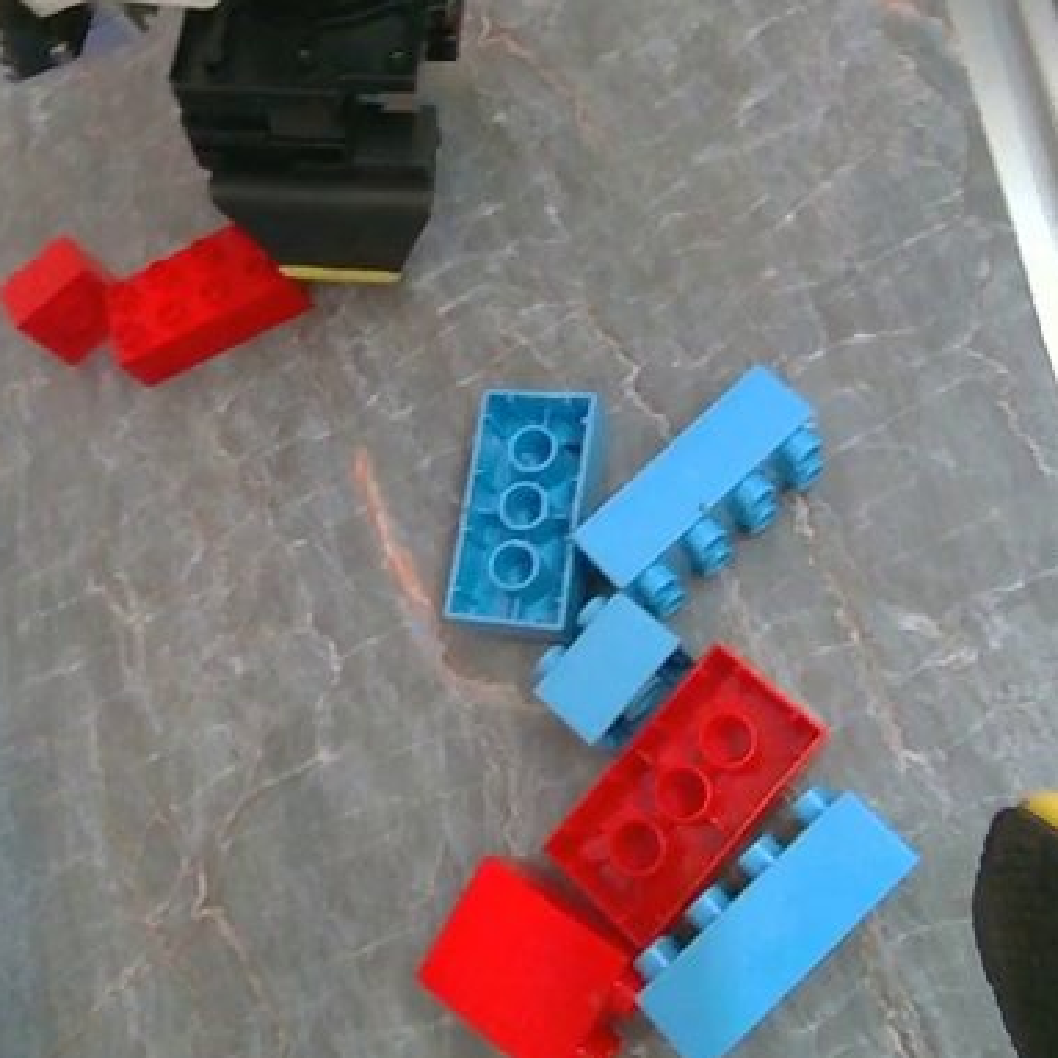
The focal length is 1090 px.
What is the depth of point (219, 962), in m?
0.29
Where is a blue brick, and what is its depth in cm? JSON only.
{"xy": [752, 448], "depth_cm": 26.0}
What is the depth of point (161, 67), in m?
0.42
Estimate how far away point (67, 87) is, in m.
0.44
